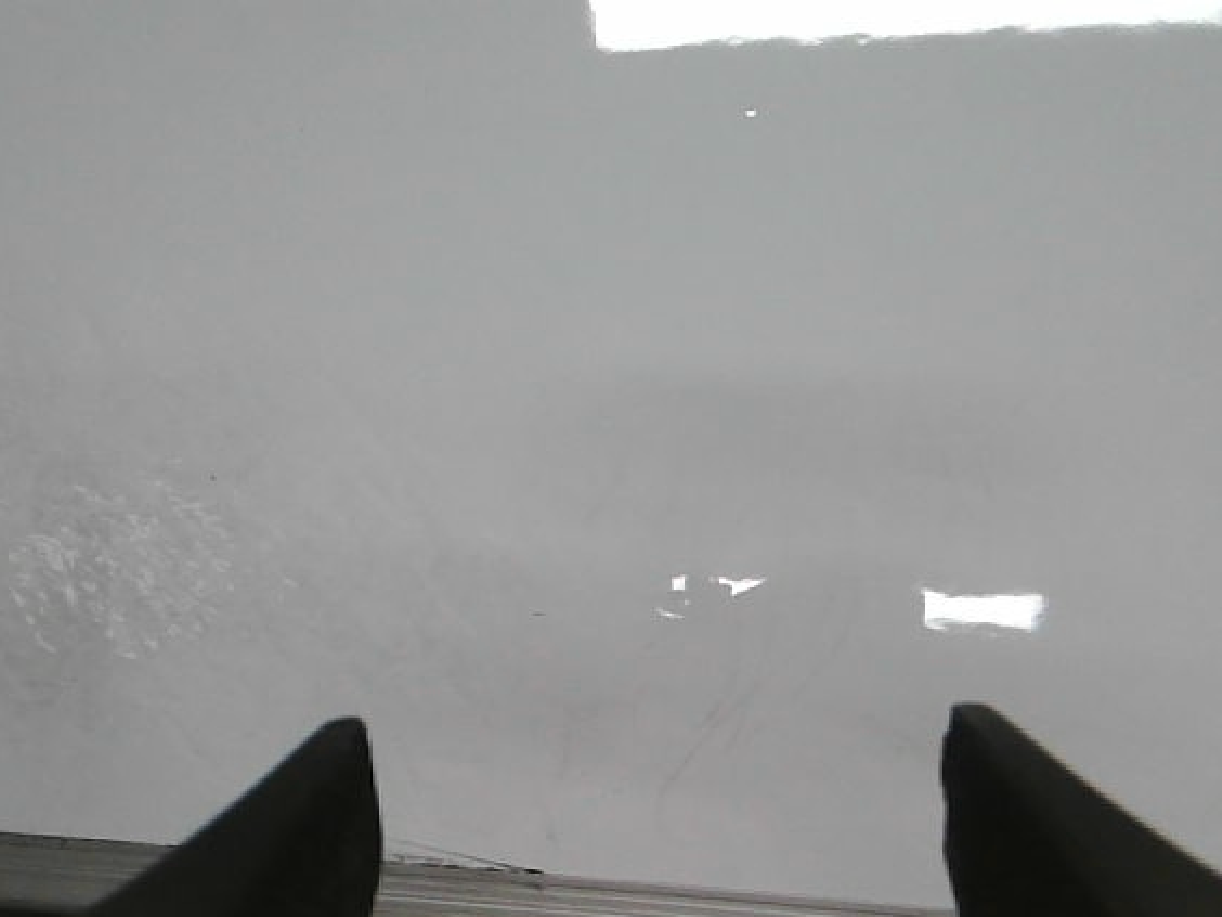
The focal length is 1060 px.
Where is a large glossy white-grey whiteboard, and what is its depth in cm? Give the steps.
Location: (401, 334)
Opposite edges: (650, 53), (650, 879)
Size in pixels = 879 - 53 = 826 px
Physical size ≈ 21.6 cm
Distance from the camera = focal length * physical size / size in pixels = 1060 * 21.6 / 826 = 27.7 cm
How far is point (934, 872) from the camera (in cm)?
26.9
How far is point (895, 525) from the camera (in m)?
0.269
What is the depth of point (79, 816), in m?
0.305
